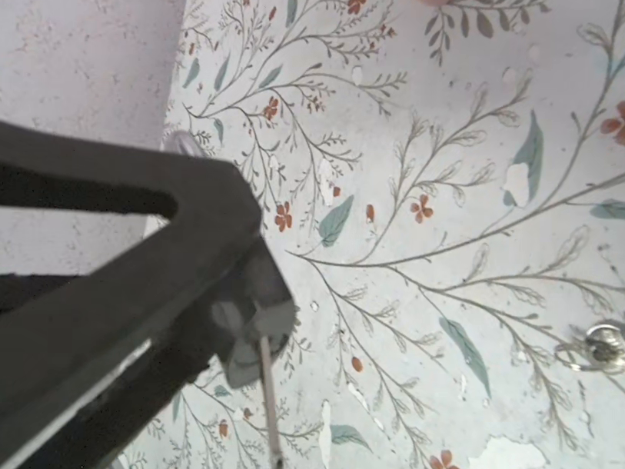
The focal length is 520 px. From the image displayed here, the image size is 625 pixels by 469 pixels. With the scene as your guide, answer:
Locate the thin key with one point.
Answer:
(271,409)

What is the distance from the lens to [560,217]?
0.627 feet

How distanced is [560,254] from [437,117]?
3.22 inches

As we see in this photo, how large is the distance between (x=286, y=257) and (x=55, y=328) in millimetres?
258

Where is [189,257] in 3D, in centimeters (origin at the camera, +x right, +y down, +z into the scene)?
(-1.9, 0.3, 7.8)

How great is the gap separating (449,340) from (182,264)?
0.168 meters

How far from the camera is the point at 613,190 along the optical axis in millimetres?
178

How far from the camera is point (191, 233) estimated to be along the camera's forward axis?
0.081 m

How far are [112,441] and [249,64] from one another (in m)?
0.328

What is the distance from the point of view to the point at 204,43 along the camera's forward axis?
0.450 metres

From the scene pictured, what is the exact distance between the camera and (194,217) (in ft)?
0.274

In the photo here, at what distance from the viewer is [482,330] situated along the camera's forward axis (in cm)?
21.1

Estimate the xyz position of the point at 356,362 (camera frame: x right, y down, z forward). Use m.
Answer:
(0.021, 0.059, 0.262)

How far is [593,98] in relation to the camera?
0.611ft

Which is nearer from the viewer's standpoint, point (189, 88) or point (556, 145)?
point (556, 145)

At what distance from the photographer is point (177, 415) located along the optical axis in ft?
1.341

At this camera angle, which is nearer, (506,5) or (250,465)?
(506,5)

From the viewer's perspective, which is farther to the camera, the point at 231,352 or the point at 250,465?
the point at 250,465
